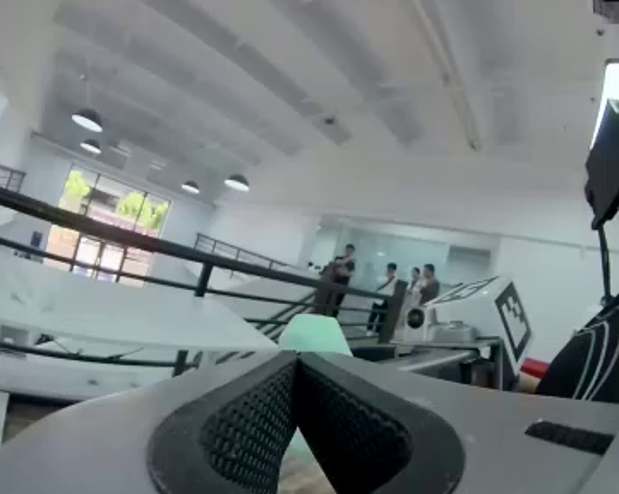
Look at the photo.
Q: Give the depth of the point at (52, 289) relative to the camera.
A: 0.75 metres.
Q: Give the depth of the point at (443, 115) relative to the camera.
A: 3.45 metres.
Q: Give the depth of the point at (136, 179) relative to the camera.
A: 6.08 metres.
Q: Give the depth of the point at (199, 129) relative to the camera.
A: 5.55 metres.
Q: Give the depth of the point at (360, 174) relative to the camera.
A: 4.99 metres.
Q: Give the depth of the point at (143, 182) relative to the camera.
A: 6.21 metres.
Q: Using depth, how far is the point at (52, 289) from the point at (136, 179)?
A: Straight line: 6.81 metres.
